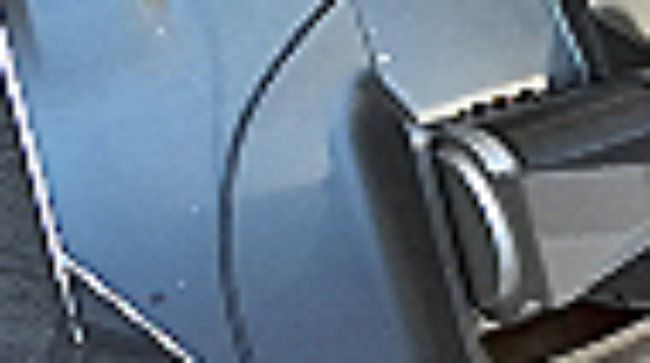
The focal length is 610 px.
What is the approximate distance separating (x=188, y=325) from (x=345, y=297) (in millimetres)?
101

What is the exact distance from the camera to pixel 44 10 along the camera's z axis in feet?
1.259

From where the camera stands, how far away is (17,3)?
38.1cm

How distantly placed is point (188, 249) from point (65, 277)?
74mm

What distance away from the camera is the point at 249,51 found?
41.2cm

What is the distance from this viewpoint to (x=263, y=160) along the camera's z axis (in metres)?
0.406

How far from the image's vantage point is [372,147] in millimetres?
424

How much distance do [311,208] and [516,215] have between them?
0.137 metres

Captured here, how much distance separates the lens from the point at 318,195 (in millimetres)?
412

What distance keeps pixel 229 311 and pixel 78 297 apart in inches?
3.62

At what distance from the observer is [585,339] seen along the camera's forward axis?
42.7 centimetres

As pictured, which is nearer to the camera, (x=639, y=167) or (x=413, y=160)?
(x=639, y=167)

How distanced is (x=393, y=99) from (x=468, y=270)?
0.129 m

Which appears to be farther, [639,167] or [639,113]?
[639,113]

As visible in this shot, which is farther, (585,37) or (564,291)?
(585,37)

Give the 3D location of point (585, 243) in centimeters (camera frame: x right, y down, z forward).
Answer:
(13.1, 3.1, 30.6)

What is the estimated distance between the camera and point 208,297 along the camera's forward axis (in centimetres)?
38.8

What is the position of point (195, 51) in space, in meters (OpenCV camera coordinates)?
(-0.085, -0.086, 0.403)

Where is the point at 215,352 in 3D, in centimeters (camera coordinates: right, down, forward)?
(-6.7, 10.5, 38.6)

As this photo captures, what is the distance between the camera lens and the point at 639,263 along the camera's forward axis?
293 mm

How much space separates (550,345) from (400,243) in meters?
0.127
